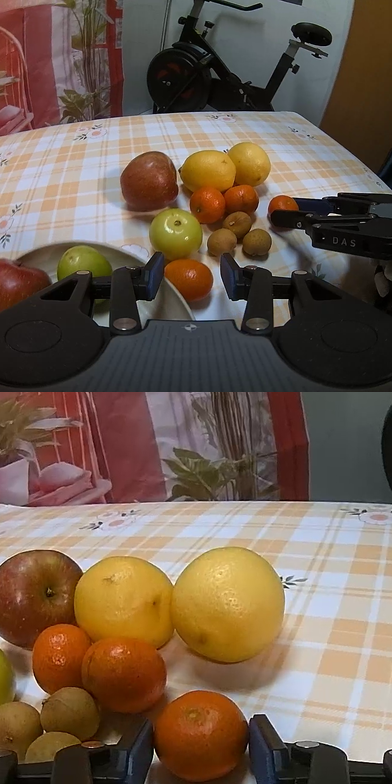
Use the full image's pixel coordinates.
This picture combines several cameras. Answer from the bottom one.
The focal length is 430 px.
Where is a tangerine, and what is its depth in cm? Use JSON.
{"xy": [200, 736], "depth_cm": 13.8}
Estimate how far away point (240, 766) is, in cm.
16.5
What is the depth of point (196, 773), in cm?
14.2
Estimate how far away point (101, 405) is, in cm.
72.0
